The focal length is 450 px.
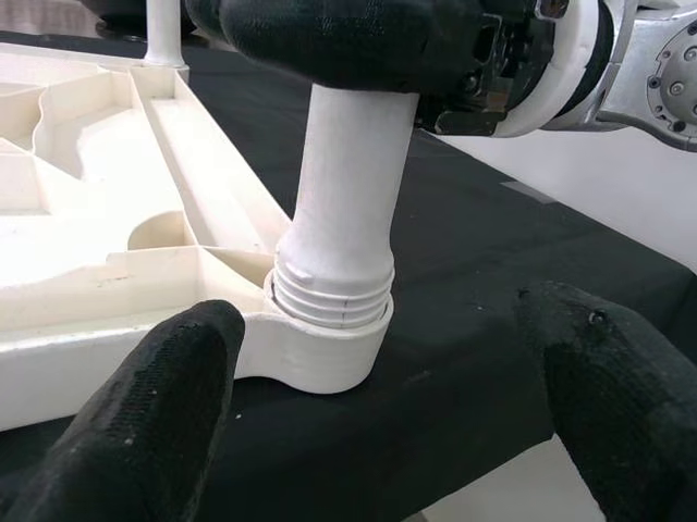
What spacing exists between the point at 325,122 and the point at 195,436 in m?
0.09

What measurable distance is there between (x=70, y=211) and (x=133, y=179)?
0.152 feet

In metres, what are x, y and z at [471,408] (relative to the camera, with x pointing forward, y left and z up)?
(0.205, -0.054, -0.066)

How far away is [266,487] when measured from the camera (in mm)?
146

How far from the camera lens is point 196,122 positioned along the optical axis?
0.35 metres

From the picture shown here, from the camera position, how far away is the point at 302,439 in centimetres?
15.2

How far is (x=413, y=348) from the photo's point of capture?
0.20 m

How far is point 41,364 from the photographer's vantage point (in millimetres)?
122

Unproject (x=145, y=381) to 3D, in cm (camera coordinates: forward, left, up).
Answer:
(6.6, 3.0, -1.7)

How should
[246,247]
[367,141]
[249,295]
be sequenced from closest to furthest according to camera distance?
[367,141] < [249,295] < [246,247]

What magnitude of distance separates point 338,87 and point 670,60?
0.483 ft

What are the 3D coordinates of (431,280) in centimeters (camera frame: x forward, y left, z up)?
(26.3, -4.7, -1.0)

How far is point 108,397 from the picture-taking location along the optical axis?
0.209 ft

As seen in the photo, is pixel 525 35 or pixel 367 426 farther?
pixel 367 426

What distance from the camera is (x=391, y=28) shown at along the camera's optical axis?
95mm

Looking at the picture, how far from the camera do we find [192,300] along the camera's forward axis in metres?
0.17

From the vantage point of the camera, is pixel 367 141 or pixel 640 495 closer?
pixel 640 495

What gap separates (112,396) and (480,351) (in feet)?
0.59

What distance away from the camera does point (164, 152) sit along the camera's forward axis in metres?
0.30

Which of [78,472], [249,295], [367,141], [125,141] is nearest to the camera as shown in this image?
[78,472]

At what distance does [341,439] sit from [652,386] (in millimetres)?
119

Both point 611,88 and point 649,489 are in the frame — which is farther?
point 611,88

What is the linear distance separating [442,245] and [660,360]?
24.8 centimetres
